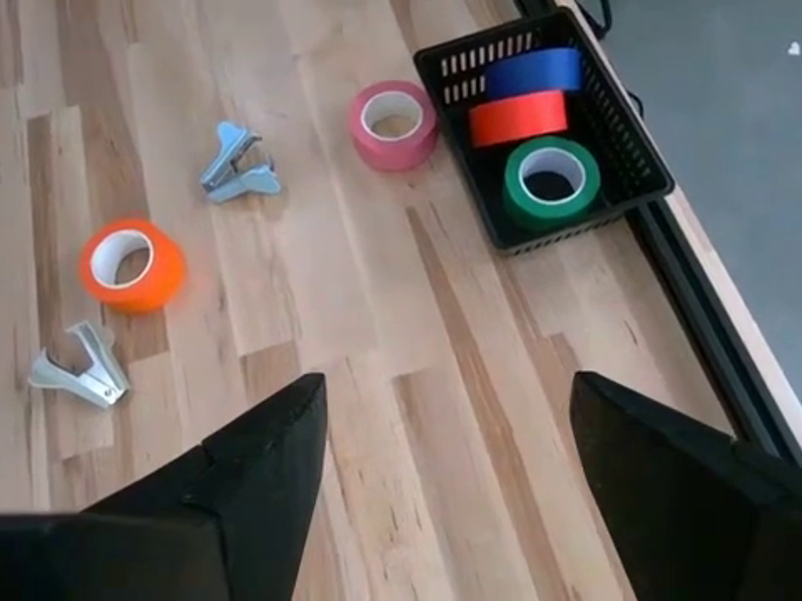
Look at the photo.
Which way should the camera turn, right or left, for the orange tape roll at (x=126, y=236) to leave the frame before whatever is at the centre of the current view does?
Answer: right
To make the pink tape roll at (x=390, y=99)'s bounding box enclose the orange tape roll at (x=126, y=236) as well, do you extend it on the left or right side?
Answer: left
